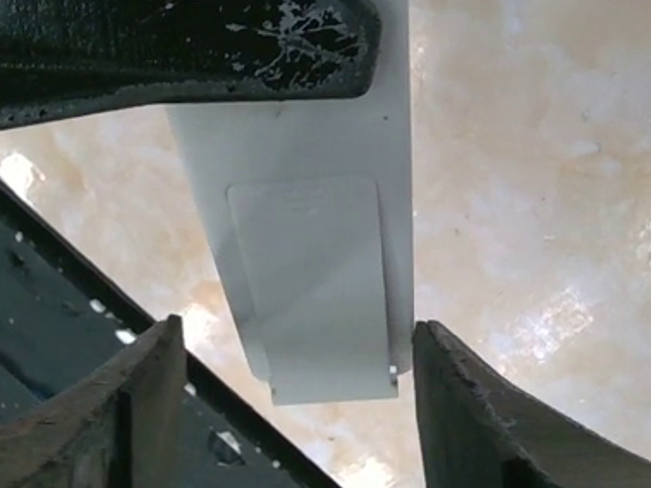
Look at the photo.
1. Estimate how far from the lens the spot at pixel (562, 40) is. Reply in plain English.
About 23.0 cm from the camera.
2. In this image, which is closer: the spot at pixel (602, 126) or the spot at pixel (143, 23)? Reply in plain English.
Should be the spot at pixel (143, 23).
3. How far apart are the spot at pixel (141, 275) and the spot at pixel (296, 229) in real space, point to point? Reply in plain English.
Roughly 20.0 cm in a straight line.
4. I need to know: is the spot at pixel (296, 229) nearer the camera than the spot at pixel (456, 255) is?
Yes
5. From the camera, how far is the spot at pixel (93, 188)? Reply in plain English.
Around 29.9 cm.
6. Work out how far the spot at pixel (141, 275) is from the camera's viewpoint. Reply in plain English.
It's 30.8 cm away.
